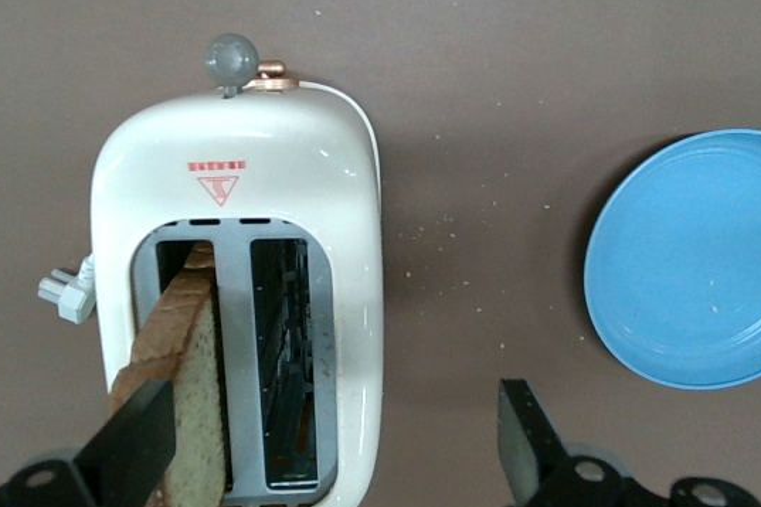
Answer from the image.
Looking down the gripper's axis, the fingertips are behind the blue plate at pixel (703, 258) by 0.249 m.
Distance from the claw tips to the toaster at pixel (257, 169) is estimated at 0.102 m.
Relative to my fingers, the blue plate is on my right.
